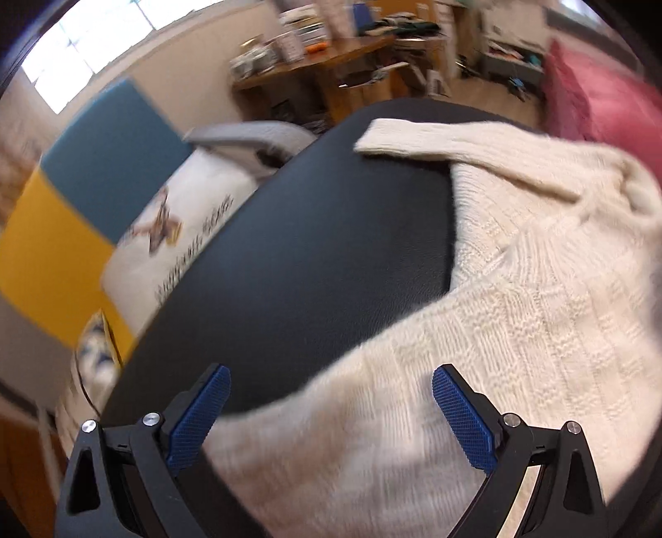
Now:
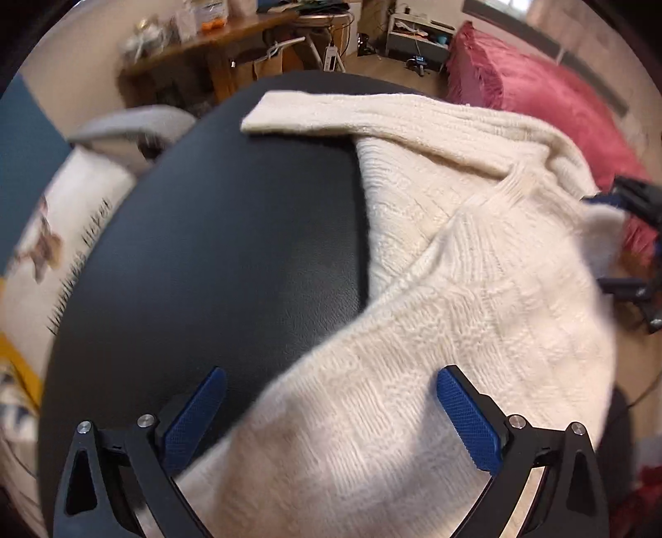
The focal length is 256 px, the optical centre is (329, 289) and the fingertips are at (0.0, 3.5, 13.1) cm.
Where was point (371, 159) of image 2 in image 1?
[461, 182]
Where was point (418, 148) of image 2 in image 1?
[502, 173]
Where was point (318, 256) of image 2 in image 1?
[409, 259]
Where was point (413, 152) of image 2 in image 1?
[498, 176]
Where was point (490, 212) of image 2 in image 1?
[557, 230]
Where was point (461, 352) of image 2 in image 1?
[514, 342]
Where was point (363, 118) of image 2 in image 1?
[456, 145]
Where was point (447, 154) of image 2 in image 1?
[528, 179]
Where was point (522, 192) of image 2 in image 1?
[588, 214]
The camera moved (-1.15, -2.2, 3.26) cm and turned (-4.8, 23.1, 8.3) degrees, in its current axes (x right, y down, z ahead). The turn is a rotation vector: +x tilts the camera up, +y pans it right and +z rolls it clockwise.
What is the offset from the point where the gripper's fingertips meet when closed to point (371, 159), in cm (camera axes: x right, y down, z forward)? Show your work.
Same point in image 1: (461, 182)
Lens distortion: too large to triangulate
Depth: about 16.0 cm
Right of the camera: about 2.9 cm
Down from the camera: about -9.1 cm
From the fingertips = (right, down, depth) - fingertips = (2.9, -9.1, 16.0) - (0.0, 3.5, 13.1) = (2.9, -12.6, 2.9) cm
Between the fingers? no
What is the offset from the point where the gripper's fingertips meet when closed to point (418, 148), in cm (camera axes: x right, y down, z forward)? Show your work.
Same point in image 1: (502, 173)
Lens distortion: too large to triangulate
Depth: about 16.8 cm
Right of the camera: about 6.9 cm
Down from the camera: about -11.0 cm
From the fingertips = (right, down, depth) - fingertips = (6.9, -11.0, 16.8) - (0.0, 3.5, 13.1) = (6.9, -14.5, 3.7) cm
Between the fingers? no
